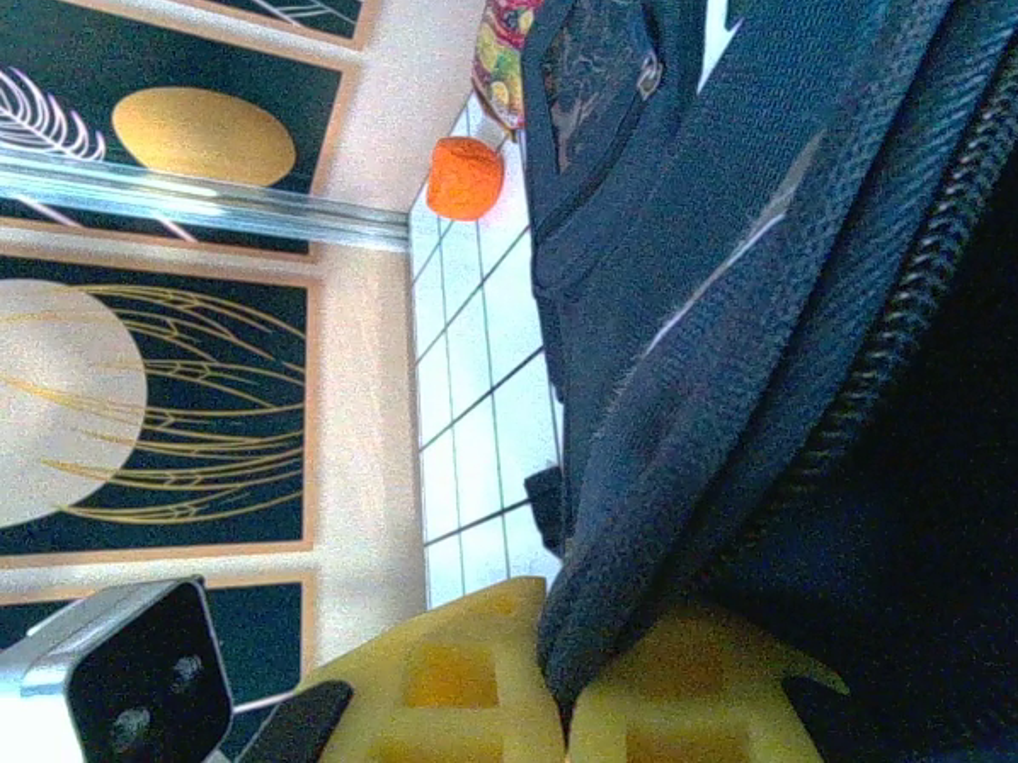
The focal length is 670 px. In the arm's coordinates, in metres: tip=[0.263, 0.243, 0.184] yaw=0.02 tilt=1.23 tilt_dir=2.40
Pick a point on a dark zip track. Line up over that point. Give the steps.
Dark zip track: at (886, 373)
Spot straight below the gripper: right of the image
Gap right in the image: about 0.051 m (measured parallel to the ground, though from here the point appears left of the landing spot)
Gap up in the image: about 0.023 m
Image right, in the arm's axes = (cos(yaw), sin(yaw)) = (cos(0.02), sin(0.02)) = (1.000, 0.020)
Image up, in the arm's axes = (-sin(yaw), cos(yaw)) = (-0.020, 1.000)
Move = gap right * image right + gap up * image up = 0.051 * (1.000, 0.020) + 0.023 * (-0.020, 1.000) = (0.051, 0.024) m
Target = tip + move = (0.263, 0.243) + (0.051, 0.024) = (0.314, 0.267) m
Distance to move = sqrt(0.051^2 + 0.024^2) = 0.056 m
Lined up already (within 0.02 m)? 0.056 >= 0.02, so no
